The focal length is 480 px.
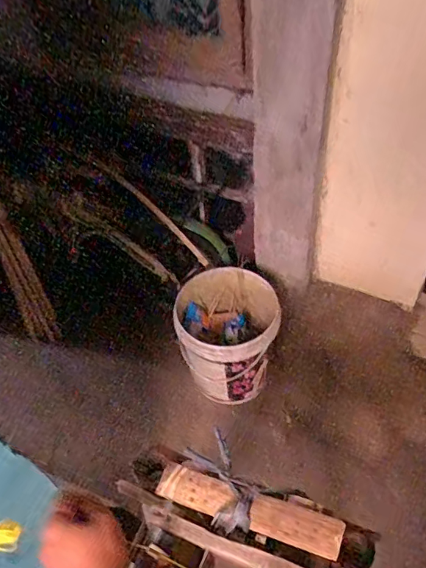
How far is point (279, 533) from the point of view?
1.577 feet

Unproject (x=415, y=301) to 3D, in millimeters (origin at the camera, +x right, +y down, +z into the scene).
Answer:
(767, 73, 1793)

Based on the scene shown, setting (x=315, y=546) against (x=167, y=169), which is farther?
(x=167, y=169)

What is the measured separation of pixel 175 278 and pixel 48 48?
728 mm

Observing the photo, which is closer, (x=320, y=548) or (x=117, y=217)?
(x=320, y=548)

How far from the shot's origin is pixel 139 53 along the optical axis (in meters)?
1.456

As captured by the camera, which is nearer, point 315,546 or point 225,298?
point 315,546

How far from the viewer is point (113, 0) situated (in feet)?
4.631

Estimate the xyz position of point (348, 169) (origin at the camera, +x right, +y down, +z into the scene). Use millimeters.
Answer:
(401, -326, 1472)

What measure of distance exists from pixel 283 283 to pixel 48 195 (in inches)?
33.55

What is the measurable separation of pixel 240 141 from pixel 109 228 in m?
0.514

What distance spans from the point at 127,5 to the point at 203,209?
56.6 cm

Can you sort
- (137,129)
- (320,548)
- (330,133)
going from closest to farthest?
(320,548), (330,133), (137,129)

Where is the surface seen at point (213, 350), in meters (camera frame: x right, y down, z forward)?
(0.003, 0.188, 1.318)

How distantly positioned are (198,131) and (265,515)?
3.868ft

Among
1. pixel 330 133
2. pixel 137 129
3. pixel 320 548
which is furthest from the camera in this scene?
pixel 137 129

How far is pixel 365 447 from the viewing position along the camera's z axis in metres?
1.541

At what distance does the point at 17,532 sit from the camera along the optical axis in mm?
370

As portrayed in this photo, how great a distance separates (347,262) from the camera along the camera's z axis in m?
1.736

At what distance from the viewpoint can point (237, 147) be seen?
1.455 metres

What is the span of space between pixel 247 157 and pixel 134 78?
38.6cm

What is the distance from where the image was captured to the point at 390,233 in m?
1.653

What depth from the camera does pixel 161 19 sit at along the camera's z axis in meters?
1.404
